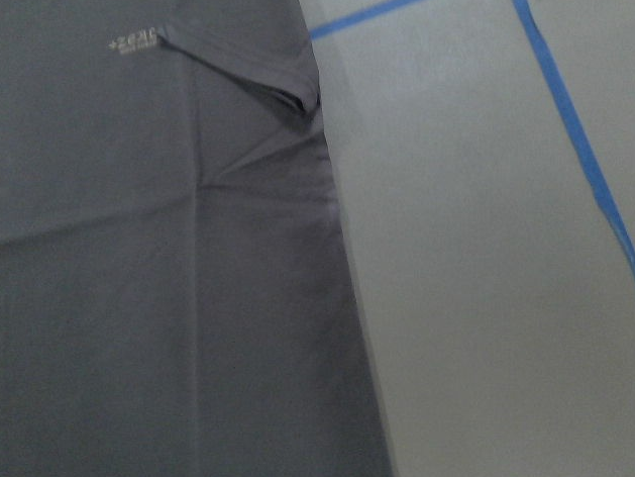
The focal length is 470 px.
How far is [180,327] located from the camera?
1.125 ft

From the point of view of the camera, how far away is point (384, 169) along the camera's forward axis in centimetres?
33.1

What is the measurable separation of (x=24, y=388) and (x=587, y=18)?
493mm

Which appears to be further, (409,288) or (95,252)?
(95,252)

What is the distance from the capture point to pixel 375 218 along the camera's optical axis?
0.325 m

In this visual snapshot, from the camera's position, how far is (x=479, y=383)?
290 millimetres

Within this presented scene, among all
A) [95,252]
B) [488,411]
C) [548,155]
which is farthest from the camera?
[95,252]

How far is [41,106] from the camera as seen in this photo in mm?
413

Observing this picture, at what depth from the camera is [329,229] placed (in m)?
0.331

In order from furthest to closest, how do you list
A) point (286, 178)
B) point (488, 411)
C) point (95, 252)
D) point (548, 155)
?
point (95, 252) → point (286, 178) → point (548, 155) → point (488, 411)

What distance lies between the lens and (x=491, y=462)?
0.918 feet

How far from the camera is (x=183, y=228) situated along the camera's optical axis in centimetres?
35.8

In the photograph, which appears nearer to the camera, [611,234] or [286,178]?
[611,234]

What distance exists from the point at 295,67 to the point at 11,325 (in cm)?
30.7

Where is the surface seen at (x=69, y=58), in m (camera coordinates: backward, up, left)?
(-0.418, 0.162, 0.224)

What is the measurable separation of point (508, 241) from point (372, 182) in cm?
9.9

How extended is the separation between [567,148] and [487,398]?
6.65 inches

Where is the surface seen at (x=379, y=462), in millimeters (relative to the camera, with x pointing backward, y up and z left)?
(-294, -141, -39)

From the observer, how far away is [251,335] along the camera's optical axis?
1.080ft

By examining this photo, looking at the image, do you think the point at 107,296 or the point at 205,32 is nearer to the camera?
the point at 107,296

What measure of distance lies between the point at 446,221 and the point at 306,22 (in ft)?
0.637

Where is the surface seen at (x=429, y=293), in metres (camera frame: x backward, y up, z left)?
(-0.307, -0.036, -0.074)

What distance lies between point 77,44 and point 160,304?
255mm
